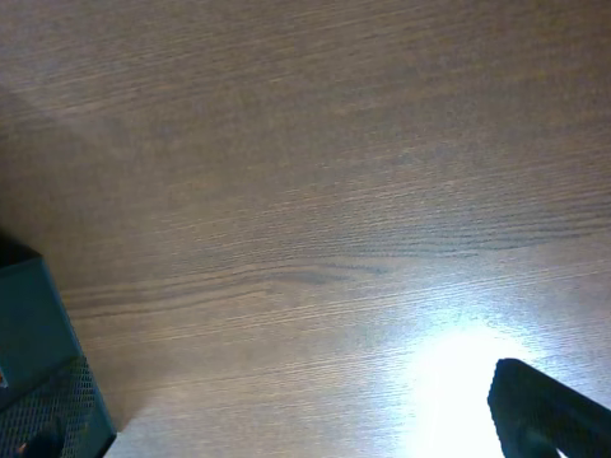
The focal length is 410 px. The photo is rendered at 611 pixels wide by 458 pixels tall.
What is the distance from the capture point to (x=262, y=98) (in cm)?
33.1

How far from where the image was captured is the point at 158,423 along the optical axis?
0.38 m

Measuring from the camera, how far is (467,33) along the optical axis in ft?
1.06

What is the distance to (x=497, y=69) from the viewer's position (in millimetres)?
328

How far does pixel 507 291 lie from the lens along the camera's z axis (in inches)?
13.99

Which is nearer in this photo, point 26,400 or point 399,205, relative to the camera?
point 26,400

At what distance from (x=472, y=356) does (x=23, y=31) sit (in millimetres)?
465

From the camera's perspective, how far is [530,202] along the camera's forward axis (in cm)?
34.4

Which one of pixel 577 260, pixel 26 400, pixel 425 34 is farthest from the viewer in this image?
pixel 577 260

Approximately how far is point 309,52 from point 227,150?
102 millimetres

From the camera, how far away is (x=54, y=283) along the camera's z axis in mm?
354

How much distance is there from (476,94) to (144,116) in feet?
0.88

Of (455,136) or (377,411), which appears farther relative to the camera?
(377,411)

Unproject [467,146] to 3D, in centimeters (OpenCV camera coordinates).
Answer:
(13.1, -6.6, 33.7)

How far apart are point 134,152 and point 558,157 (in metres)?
0.35

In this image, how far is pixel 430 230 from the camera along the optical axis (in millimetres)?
347

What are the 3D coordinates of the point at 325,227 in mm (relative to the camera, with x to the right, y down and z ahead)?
(16, -2, 347)

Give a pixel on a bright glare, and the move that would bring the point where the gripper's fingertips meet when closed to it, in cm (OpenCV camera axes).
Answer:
(461, 369), offset (14.0, 8.9, 27.2)
